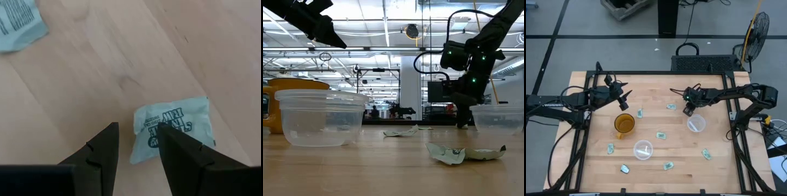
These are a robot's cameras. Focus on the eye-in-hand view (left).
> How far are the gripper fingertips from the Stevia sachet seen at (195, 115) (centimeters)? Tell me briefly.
4 cm in a straight line.
